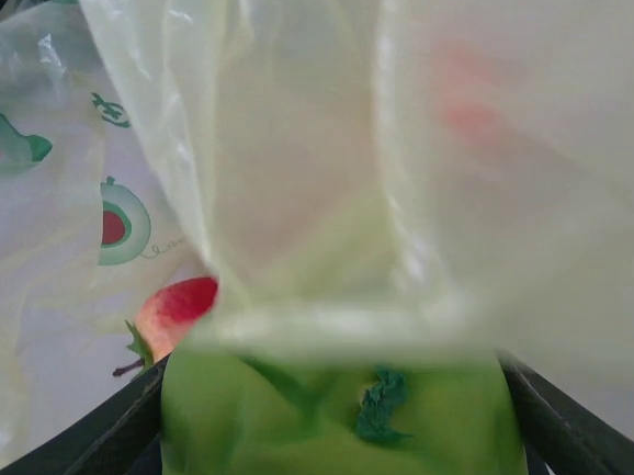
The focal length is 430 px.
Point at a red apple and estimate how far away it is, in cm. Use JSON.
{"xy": [177, 313], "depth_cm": 22.3}
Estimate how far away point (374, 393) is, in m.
0.065
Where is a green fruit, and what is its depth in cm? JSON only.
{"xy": [336, 425], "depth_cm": 6.2}
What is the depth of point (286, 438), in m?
0.061
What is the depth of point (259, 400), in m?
0.063
